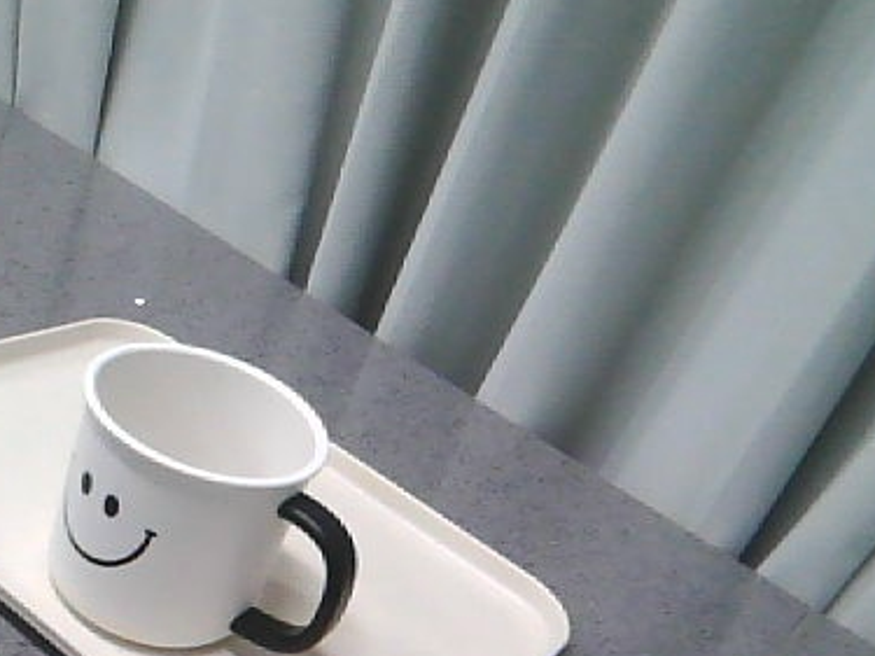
Looking at the mug, how wide is it (mm)? Number only.

103

How far does the camera sit from the mug (mm)? Number only.

387

